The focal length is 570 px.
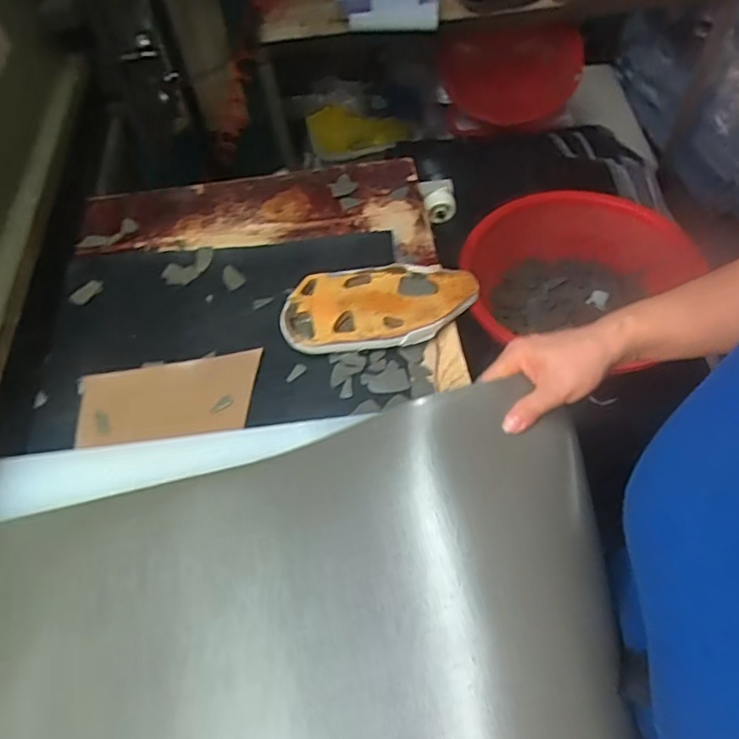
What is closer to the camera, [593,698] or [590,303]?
[593,698]

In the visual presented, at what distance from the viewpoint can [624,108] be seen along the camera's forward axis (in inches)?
75.98

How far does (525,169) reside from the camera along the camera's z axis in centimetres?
127.9

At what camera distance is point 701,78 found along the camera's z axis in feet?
5.167

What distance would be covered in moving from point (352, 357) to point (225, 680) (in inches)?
12.81

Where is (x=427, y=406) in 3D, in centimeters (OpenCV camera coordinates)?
(4.9, 3.1, 47.9)

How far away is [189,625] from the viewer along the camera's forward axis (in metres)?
0.443

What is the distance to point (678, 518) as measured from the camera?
0.955ft

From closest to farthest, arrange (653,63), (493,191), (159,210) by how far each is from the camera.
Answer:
(159,210) → (493,191) → (653,63)

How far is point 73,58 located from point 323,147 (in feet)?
3.129

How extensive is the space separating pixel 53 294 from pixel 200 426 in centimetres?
26.7

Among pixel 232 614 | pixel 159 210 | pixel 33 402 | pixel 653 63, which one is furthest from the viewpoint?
pixel 653 63

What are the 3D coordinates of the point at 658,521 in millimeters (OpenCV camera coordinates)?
(155, 81, 303)

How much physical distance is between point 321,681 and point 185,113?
127.3 centimetres

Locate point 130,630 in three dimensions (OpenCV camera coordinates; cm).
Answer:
(-18.7, 20.5, 44.4)

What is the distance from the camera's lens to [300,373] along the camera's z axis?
2.020ft

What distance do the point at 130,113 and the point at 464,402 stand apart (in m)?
0.819

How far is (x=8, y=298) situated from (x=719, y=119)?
180.4cm

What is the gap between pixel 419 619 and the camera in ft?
1.348

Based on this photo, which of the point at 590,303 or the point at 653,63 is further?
the point at 653,63

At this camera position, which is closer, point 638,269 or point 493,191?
point 638,269

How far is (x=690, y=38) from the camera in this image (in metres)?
1.607

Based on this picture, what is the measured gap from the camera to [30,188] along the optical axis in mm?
643
